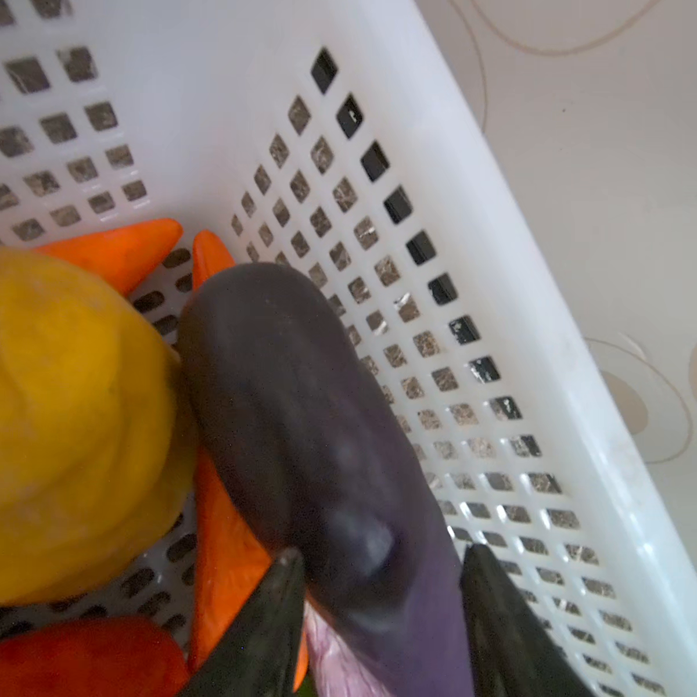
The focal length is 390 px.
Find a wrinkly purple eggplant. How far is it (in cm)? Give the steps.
Position in the image: (309, 448)
Edge pixels: (255, 533), (411, 448)
Span in pixels = sqrt((411 - 255)**2 + (533 - 448)**2) = 178 px
True span ~ 4.2 cm
Distance from the camera = focal length * true span / span in pixels = 390 * 4.2 / 178 = 9.2 cm
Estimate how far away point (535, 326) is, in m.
0.081
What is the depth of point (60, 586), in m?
0.090
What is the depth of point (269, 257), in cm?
13.5
